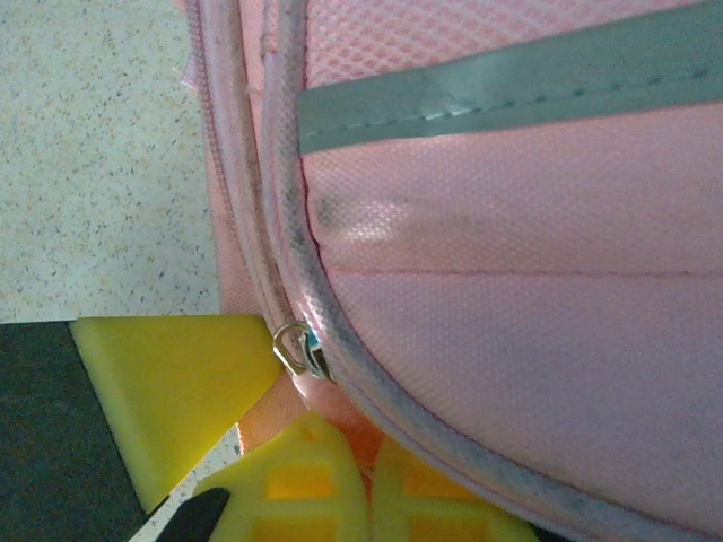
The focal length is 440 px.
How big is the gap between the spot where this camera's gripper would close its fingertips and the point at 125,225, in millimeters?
211

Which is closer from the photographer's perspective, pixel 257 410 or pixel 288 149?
pixel 288 149

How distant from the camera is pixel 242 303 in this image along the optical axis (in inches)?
4.13

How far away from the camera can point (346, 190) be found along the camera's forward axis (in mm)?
66

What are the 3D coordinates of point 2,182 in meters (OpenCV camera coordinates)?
(-0.246, -0.064, 0.299)

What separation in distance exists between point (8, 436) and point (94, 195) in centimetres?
22.7

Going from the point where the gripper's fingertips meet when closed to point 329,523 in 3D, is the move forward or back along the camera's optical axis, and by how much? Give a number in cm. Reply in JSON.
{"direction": "back", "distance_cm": 3.6}

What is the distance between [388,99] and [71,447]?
73mm

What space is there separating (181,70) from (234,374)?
20.6 centimetres

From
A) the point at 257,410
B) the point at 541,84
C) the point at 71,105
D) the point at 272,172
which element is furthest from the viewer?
the point at 71,105

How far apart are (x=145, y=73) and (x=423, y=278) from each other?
0.25 meters

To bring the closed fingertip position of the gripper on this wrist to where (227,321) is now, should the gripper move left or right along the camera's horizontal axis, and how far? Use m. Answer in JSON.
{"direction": "left", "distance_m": 0.030}

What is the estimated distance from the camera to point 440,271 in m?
0.06

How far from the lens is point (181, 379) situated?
81mm

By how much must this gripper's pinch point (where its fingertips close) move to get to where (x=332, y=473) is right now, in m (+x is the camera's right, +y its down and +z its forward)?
(-0.006, -0.004, -0.024)

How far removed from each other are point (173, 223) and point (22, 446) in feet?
0.57

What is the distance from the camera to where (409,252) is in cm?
6.4

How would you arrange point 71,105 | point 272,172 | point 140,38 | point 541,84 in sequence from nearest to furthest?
point 541,84 → point 272,172 → point 140,38 → point 71,105

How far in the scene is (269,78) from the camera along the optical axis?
0.227 feet

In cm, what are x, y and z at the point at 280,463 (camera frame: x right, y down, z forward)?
(-1.3, 3.0, 7.1)

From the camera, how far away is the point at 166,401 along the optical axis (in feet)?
0.26

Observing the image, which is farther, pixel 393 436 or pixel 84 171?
pixel 84 171

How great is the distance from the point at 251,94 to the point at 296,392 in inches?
2.43

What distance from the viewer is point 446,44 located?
2.22 inches

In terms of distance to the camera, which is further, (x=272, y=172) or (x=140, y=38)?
(x=140, y=38)

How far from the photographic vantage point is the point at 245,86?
0.279 feet

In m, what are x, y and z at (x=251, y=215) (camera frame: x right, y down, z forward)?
(-0.023, -0.012, 0.090)
